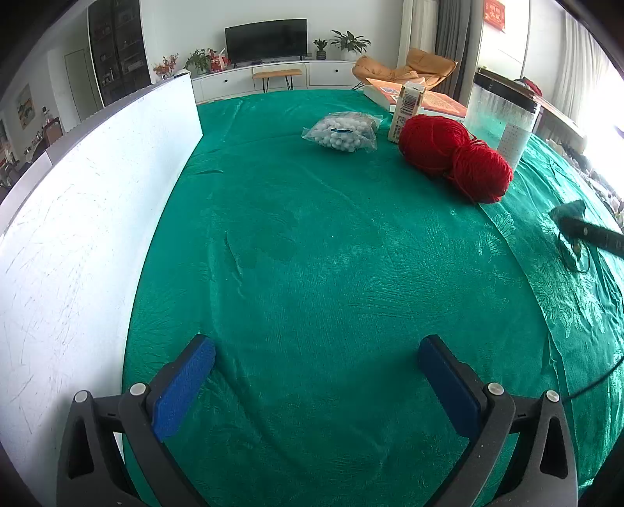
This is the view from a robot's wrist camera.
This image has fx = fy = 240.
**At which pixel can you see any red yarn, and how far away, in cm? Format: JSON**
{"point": [454, 158], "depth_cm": 15.9}

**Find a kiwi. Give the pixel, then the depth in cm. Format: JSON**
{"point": null, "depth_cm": null}

